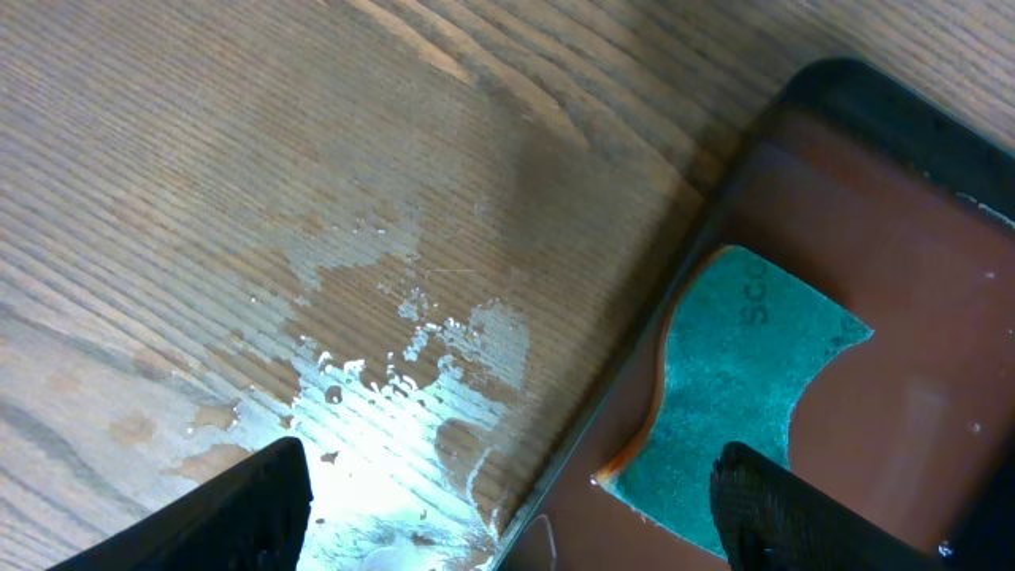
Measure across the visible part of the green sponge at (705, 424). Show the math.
True span ~ 11.3 cm
Edges: (647, 516), (798, 280)
Span in pixels = sqrt((798 - 647)**2 + (516 - 280)**2) = 280 px
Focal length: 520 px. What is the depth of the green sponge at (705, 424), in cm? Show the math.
Depth = focal length * true span / span in pixels = 520 * 11.3 / 280 = 21.0 cm
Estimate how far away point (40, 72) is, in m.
0.23
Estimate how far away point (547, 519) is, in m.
0.24
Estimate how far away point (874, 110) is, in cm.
23.5
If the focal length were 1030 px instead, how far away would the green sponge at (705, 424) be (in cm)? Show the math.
Depth = focal length * true span / span in pixels = 1030 * 11.3 / 280 = 41.6 cm
